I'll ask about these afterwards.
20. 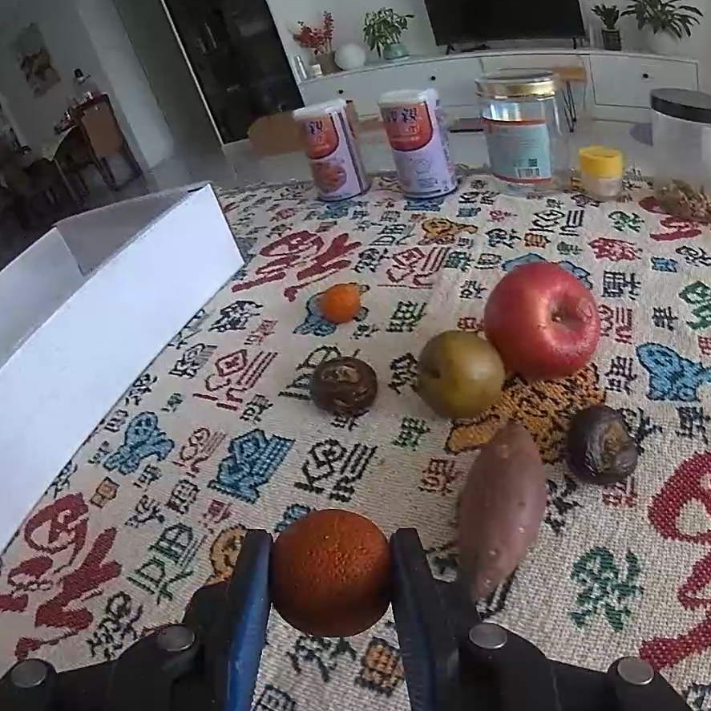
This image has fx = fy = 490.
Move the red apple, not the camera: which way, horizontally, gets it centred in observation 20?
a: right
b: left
b
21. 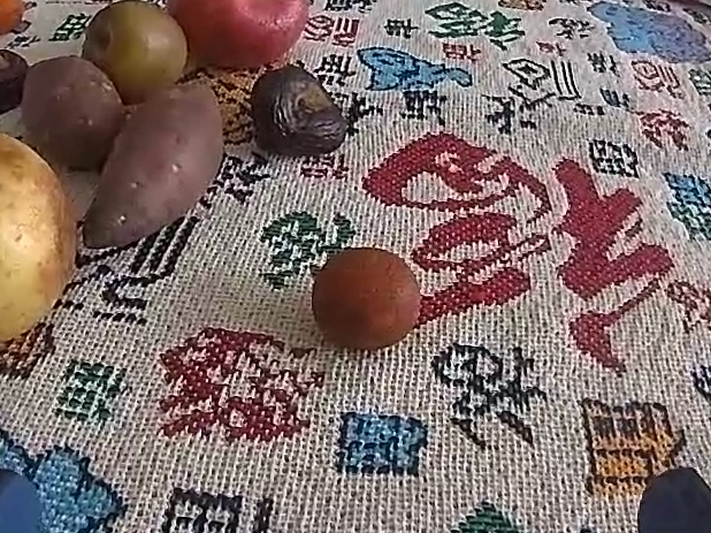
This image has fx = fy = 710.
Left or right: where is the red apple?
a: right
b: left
b
